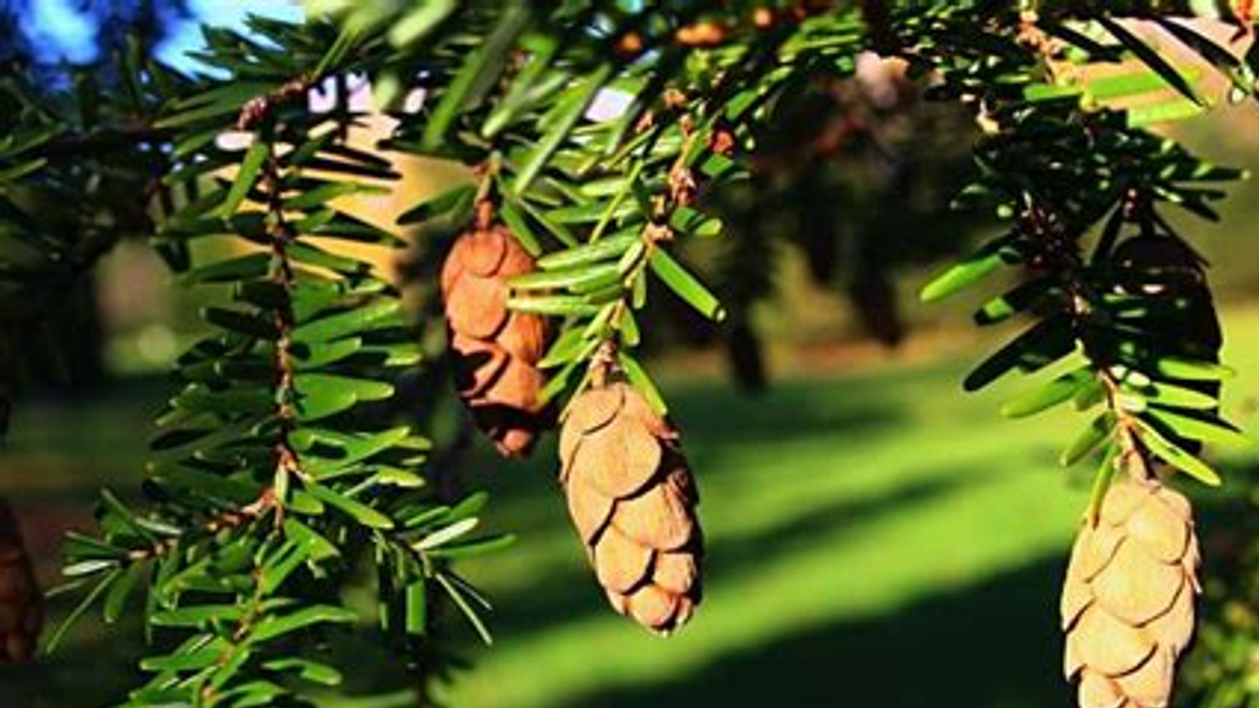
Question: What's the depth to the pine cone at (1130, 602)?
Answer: 0.239 m

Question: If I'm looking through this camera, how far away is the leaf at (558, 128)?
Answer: 0.206 m

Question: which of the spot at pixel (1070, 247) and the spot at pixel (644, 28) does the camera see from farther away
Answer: the spot at pixel (1070, 247)

